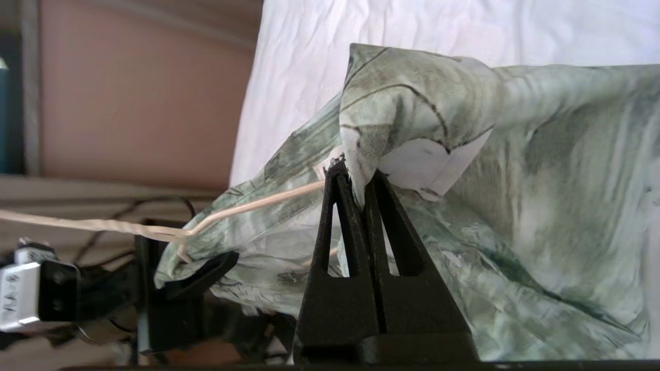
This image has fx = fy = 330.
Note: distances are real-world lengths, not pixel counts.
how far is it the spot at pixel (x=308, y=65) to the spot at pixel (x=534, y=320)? approx. 22.3 inches
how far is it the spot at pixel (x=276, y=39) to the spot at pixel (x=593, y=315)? approx. 29.2 inches
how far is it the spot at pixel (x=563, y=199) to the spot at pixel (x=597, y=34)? approx. 6.6 inches
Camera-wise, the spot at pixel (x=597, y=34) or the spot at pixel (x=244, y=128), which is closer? the spot at pixel (x=597, y=34)
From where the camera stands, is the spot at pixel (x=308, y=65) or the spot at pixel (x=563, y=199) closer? the spot at pixel (x=563, y=199)
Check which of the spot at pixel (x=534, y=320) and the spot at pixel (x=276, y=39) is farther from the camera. the spot at pixel (x=276, y=39)
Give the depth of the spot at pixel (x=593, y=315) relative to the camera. approx. 9.8 inches
